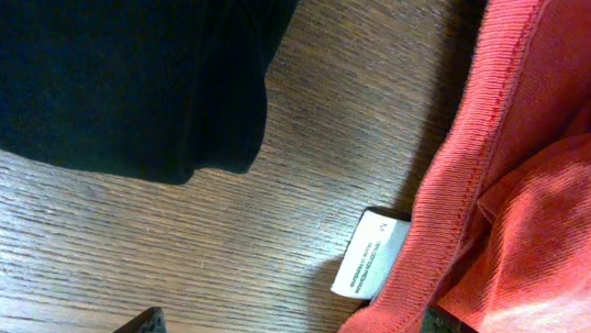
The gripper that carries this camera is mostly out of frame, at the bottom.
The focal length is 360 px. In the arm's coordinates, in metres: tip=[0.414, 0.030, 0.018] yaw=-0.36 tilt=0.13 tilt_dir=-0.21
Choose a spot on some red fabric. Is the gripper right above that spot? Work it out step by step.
Red fabric: pixel (523, 254)
Where the gripper would land: (283, 266)
Gap right in the picture ≈ 0.063 m
Gap up in the picture ≈ 0.017 m
Picture right, in the arm's axes = (cos(yaw), sin(yaw)) = (cos(-0.36), sin(-0.36)) = (0.936, -0.352)
Picture up, in the arm's axes = (-sin(yaw), cos(yaw)) = (0.352, 0.936)
Move = gap right × picture right + gap up × picture up = 0.063 × (0.936, -0.352) + 0.017 × (0.352, 0.936) = (0.065, -0.006) m
Goal = tip + move = (0.414, 0.030) + (0.065, -0.006) = (0.479, 0.024) m
Distance to move = √(0.065² + (-0.006)²) = 0.065 m
Lined up (within 0.02 m)? 0.065 ≥ 0.02, so no
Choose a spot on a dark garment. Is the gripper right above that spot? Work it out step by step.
Dark garment: pixel (111, 87)
Where the gripper would land: (283, 266)
Gap right in the picture ≈ -0.029 m
Gap up in the picture ≈ 0.063 m
Picture right, in the arm's axes = (cos(yaw), sin(yaw)) = (cos(-0.36), sin(-0.36)) = (0.936, -0.352)
Picture up, in the arm's axes = (-sin(yaw), cos(yaw)) = (0.352, 0.936)
Move = gap right × picture right + gap up × picture up = -0.029 × (0.936, -0.352) + 0.063 × (0.352, 0.936) = (-0.005, 0.069) m
Goal = tip + move = (0.414, 0.030) + (-0.005, 0.069) = (0.409, 0.099) m
Distance to move = √((-0.005)² + 0.069²) = 0.069 m
Lined up (within 0.02 m)? 0.069 ≥ 0.02, so no
